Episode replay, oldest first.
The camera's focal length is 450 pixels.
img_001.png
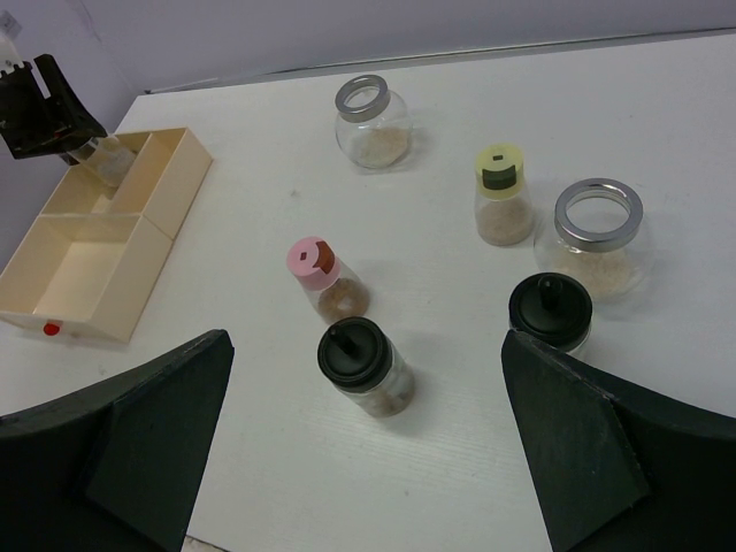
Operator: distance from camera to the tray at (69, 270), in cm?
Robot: 72.5
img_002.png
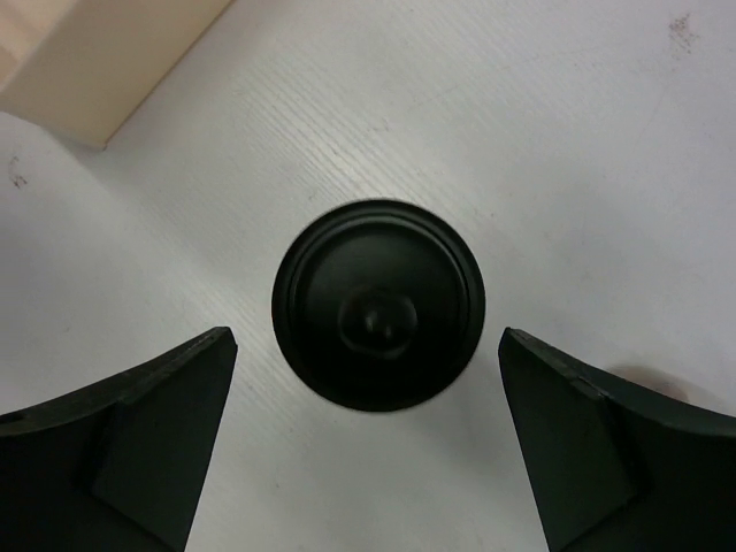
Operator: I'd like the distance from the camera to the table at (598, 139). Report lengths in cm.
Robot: 23.4
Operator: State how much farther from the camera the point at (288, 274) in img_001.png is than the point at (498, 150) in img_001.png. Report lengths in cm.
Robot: 14.1
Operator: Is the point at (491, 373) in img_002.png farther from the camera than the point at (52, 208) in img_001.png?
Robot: No.
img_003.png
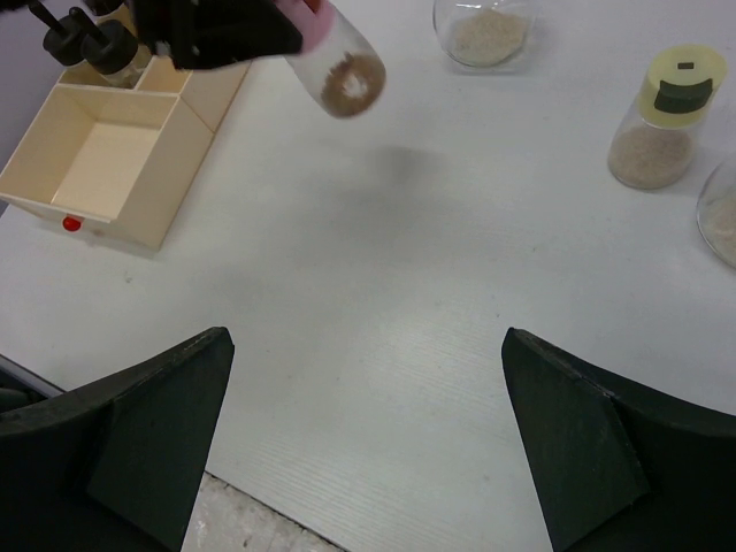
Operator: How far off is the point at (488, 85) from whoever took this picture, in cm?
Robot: 47.9
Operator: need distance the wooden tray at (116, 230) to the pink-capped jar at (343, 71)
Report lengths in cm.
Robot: 32.6
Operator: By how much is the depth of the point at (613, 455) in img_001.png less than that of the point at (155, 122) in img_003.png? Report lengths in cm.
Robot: 50.8
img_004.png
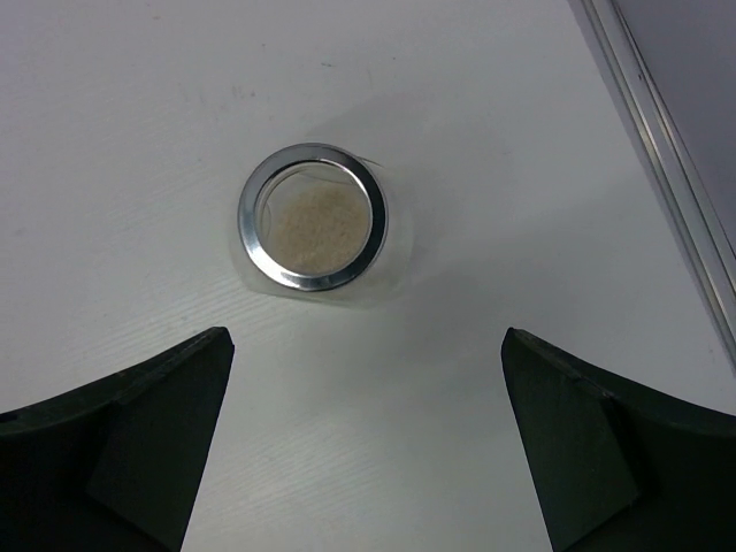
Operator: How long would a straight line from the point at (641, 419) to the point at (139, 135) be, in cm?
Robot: 32.0
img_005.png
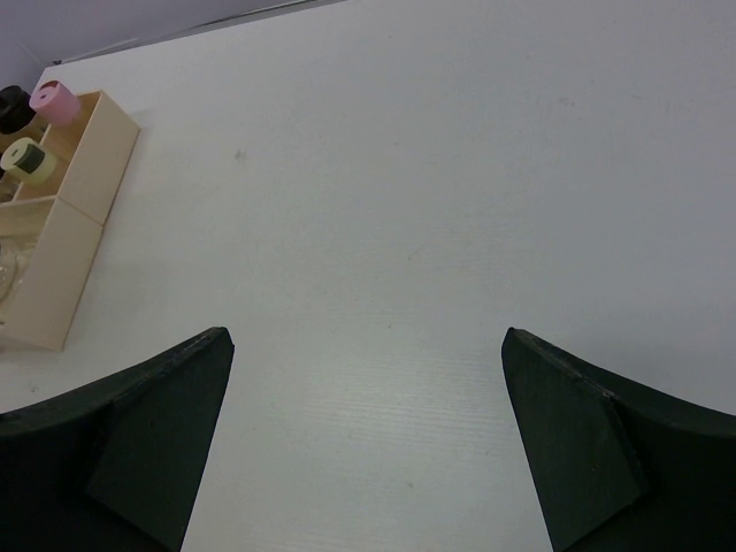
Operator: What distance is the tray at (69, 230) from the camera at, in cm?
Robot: 52.9
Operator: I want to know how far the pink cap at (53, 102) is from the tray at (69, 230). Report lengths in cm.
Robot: 15.9
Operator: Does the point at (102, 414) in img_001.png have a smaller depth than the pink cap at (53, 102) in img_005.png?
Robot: Yes.
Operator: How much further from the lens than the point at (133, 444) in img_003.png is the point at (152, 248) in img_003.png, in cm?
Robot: 44.1
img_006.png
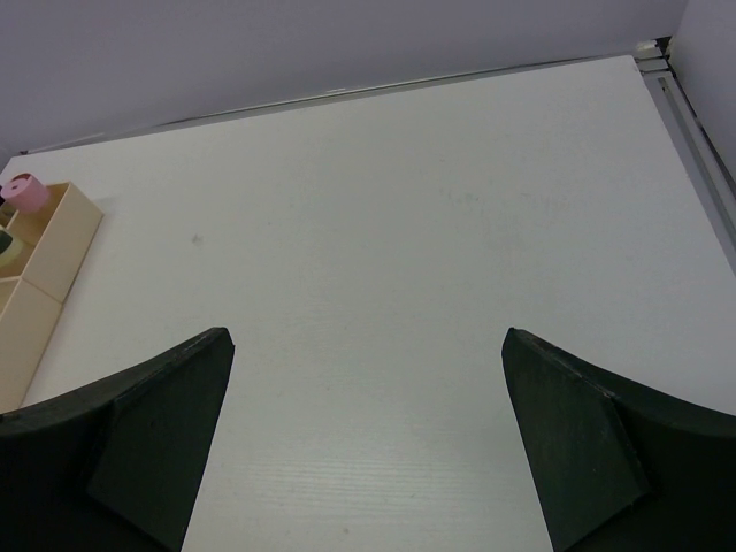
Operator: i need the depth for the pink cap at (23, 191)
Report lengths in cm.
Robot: 59.5
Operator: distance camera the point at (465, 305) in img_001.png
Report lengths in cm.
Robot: 48.8
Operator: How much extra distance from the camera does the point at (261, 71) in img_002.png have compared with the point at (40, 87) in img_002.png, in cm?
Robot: 5.9
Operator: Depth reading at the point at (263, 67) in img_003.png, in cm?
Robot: 59.2
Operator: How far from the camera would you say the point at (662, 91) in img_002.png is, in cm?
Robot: 23.4
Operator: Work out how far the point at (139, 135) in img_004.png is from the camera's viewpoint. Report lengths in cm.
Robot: 29.9
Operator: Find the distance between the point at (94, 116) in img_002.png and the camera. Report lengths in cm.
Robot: 21.4
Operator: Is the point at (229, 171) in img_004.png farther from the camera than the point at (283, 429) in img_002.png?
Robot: Yes.
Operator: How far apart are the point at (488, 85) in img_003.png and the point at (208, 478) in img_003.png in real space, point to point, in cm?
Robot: 47.9
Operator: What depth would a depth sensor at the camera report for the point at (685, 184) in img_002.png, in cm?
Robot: 23.4
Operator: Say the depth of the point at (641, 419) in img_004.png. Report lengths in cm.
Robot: 7.3
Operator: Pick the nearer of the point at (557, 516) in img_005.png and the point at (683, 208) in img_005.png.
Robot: point at (557, 516) in img_005.png
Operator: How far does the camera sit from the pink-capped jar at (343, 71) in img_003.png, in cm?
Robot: 32.7
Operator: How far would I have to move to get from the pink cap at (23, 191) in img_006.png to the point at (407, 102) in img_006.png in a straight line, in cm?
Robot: 54.8
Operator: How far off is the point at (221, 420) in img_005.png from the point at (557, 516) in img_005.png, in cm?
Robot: 36.6
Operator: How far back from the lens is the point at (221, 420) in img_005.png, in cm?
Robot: 41.6
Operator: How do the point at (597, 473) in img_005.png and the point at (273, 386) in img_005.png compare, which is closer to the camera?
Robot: point at (597, 473) in img_005.png
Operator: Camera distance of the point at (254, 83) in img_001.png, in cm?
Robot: 83.7
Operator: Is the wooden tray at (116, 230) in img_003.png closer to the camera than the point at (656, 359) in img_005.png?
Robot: No.
